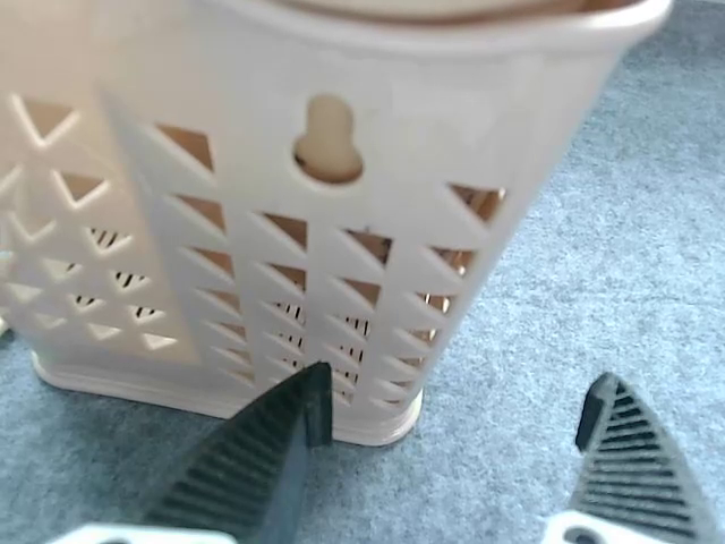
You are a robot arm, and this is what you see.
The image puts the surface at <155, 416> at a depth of 17.8 cm.
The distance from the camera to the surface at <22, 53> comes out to 7.2 cm.
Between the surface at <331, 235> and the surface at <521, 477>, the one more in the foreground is the surface at <331, 235>.
